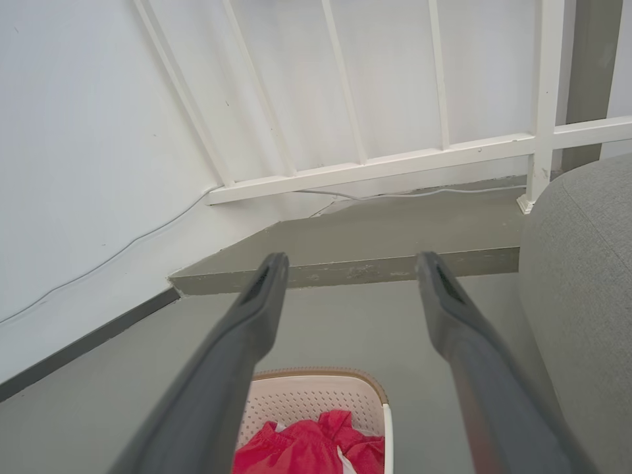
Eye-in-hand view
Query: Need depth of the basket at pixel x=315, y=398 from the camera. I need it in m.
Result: The depth of the basket at pixel x=315, y=398 is 0.492 meters.
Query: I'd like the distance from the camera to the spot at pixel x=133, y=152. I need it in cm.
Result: The camera sees the spot at pixel x=133, y=152 at a depth of 79.5 centimeters.
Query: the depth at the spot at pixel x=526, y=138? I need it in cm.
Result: In this image, the depth of the spot at pixel x=526, y=138 is roughly 61.9 centimeters.
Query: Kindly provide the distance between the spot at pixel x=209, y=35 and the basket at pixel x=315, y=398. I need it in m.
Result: The spot at pixel x=209, y=35 and the basket at pixel x=315, y=398 sit about 0.826 meters from each other.
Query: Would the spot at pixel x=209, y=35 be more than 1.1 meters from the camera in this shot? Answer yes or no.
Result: No.
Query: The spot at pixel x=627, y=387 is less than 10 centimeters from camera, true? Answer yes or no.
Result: No.
